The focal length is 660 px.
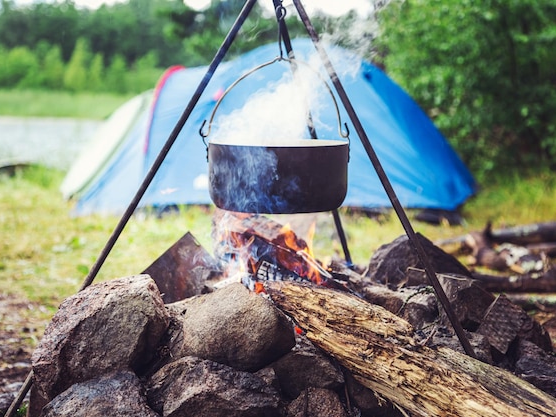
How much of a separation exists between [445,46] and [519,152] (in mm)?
1767

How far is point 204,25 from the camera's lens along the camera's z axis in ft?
41.9

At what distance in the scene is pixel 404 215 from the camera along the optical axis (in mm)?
2503

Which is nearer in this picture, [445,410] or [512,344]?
[445,410]

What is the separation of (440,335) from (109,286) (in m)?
1.40

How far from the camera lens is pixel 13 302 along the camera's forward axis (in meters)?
4.57

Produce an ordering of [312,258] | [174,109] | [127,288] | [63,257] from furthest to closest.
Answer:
[174,109] → [63,257] → [312,258] → [127,288]

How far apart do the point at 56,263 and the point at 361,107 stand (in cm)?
345

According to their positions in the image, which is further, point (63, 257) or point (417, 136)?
point (417, 136)

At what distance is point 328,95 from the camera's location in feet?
20.4

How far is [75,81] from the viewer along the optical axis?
29.3m

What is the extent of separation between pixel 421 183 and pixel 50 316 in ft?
13.4

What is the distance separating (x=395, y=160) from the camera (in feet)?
22.5

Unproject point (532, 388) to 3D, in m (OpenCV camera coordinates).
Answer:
(0.87, 0.62, 2.26)

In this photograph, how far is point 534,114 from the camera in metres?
7.60

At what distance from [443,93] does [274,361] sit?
19.2 ft

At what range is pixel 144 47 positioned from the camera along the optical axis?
122 feet

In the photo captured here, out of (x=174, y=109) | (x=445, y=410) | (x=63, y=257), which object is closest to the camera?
(x=445, y=410)

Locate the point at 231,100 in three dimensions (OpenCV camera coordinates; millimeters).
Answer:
(-462, -1073, 6513)

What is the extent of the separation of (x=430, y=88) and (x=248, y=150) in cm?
592

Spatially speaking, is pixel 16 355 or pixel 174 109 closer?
pixel 16 355

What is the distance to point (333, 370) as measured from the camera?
8.42ft

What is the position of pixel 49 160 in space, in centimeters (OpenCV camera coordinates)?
(-358, -75, 1025)
